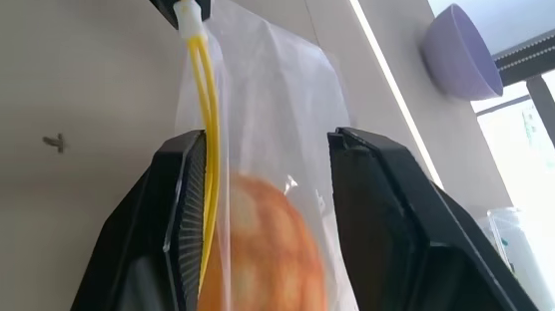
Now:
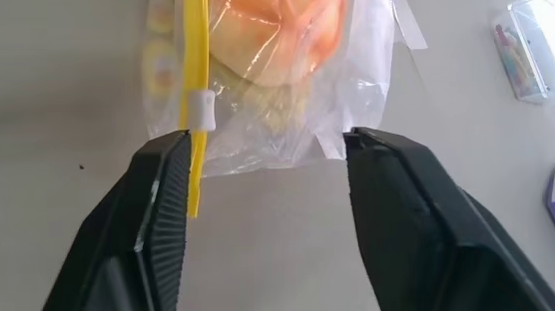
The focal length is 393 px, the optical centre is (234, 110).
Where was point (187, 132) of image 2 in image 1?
on the gripper
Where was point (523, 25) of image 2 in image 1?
[501, 230]
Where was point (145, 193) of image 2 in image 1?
on the gripper
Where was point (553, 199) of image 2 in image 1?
out of view
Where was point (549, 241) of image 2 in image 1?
out of view
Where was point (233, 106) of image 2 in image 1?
out of view
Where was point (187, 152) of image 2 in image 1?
on the gripper
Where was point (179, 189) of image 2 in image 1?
on the gripper
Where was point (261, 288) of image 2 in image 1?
out of view
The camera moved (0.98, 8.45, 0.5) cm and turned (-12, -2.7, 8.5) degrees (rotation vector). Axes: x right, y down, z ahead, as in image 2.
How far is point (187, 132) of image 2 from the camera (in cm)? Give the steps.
Match in image 1: it moves with the camera, so can't triangulate
Depth by eye ≈ 10.1 cm
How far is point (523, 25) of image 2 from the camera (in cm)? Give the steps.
Match in image 1: (501, 230)
Lens distortion: too large to triangulate
Depth by eye ≈ 39.6 cm
